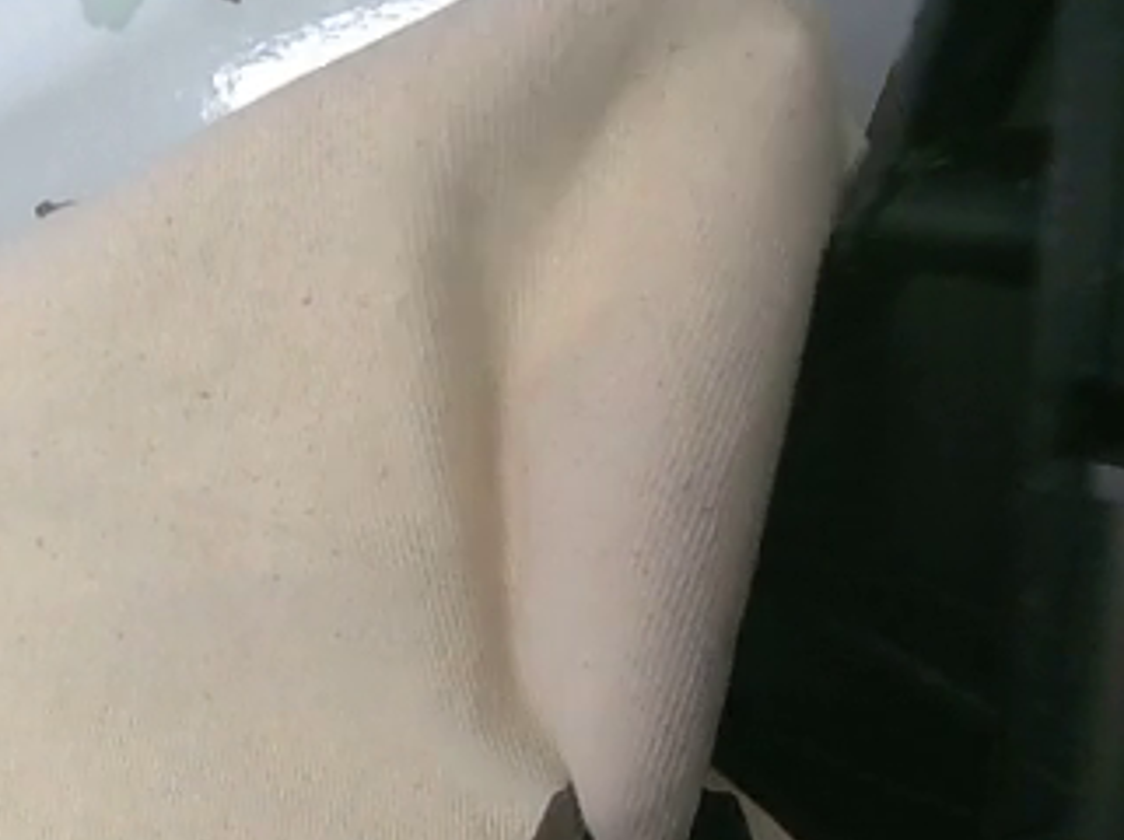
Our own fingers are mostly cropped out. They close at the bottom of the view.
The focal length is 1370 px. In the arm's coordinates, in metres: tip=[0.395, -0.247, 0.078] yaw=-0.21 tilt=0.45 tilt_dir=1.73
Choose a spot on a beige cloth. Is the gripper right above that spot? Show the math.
Beige cloth: at (152, 614)
Spot straight below the gripper: (753, 578)
Offset right in the picture ≈ -0.076 m
Offset up in the picture ≈ 0.003 m
Picture right, in the arm's axes = (cos(yaw), sin(yaw)) = (cos(-0.21), sin(-0.21)) = (0.978, -0.208)
Picture up, in the arm's axes = (-sin(yaw), cos(yaw)) = (0.208, 0.978)
Move = offset right × picture right + offset up × picture up = -0.076 × (0.978, -0.208) + 0.003 × (0.208, 0.978) = (-0.074, 0.019) m
Target = tip + move = (0.395, -0.247) + (-0.074, 0.019) = (0.321, -0.228) m
Length of the move = √((-0.074)² + 0.019²) = 0.076 m
Lined up (within 0.02 m)? 0.076 ≥ 0.02, so no
